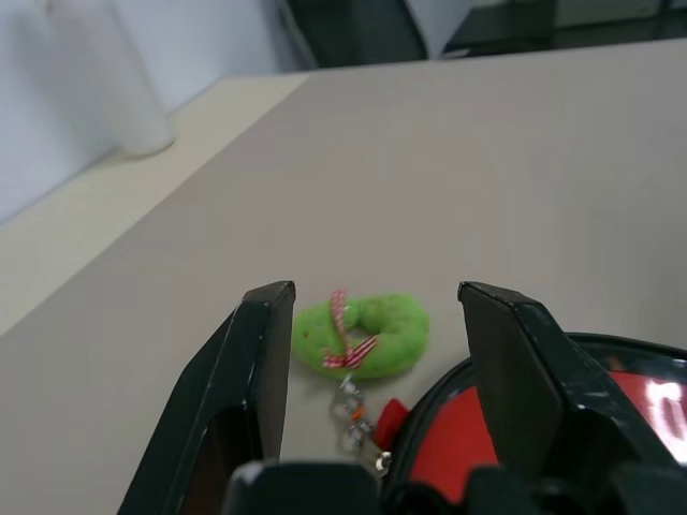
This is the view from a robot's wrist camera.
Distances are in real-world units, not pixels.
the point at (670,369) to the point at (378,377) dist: 0.128 m.
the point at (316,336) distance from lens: 0.233 m.
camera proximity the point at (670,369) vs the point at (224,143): The point at (670,369).
